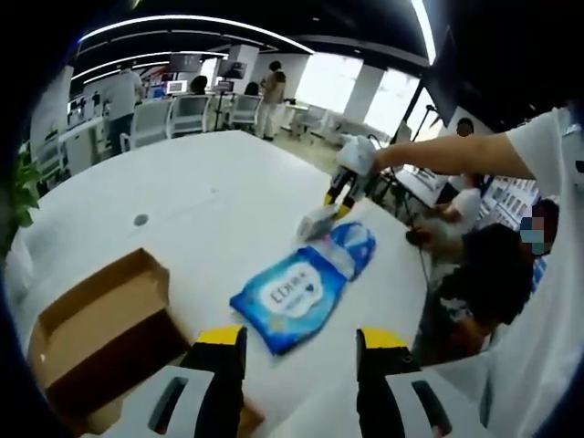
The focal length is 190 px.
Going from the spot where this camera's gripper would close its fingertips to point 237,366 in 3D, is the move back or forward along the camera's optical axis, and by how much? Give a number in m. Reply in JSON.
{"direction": "back", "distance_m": 0.057}

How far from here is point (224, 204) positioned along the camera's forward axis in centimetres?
45.2

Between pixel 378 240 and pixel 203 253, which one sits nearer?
pixel 203 253

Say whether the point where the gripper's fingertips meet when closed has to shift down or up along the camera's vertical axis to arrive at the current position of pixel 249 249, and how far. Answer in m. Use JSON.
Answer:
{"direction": "up", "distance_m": 0.029}

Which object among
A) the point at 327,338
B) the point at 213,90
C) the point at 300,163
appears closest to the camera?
the point at 327,338

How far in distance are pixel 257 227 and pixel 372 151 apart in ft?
0.97

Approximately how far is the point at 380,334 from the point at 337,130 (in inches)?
193.62

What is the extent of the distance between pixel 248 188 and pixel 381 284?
0.44 meters

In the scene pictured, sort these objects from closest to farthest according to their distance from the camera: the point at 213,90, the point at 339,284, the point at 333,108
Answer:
1. the point at 339,284
2. the point at 213,90
3. the point at 333,108

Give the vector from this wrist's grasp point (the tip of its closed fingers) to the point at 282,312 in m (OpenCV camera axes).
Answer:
(-0.025, 0.055, 0.137)

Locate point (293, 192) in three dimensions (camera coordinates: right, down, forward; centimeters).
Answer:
(-2.7, -14.2, 58.4)

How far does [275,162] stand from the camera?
2.370 feet

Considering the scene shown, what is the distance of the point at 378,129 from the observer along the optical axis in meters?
3.67

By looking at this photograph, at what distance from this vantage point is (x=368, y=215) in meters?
0.62

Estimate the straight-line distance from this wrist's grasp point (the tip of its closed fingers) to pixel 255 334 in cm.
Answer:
17.5

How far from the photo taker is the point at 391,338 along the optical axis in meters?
0.08

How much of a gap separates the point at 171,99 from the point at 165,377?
2.19 meters

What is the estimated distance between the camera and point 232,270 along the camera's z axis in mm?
327

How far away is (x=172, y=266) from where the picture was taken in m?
0.29

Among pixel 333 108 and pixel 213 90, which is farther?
pixel 333 108

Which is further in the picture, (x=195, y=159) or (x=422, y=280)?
(x=195, y=159)

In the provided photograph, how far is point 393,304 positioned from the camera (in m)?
0.37

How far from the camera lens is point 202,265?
1.026 feet

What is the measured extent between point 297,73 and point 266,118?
2.82 metres

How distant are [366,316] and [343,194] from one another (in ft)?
1.51

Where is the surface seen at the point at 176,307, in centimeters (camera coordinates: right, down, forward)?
(-19.7, 10.8, 24.1)

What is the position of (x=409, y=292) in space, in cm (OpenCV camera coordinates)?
(26.6, 13.3, 41.2)
